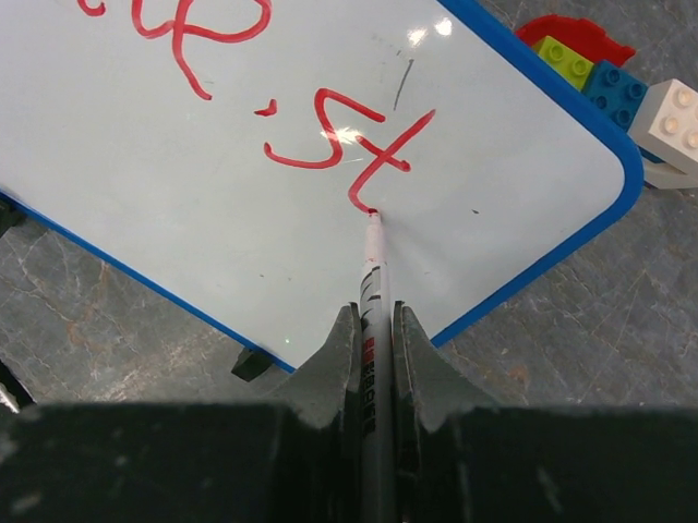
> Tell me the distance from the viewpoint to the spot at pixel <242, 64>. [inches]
Its depth is about 6.5 in.
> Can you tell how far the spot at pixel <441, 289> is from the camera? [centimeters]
Around 20.4 cm.
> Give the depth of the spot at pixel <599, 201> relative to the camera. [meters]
That's 0.155 m.
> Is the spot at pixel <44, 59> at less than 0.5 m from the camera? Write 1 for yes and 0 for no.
1
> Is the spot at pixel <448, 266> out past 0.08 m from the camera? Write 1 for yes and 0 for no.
1
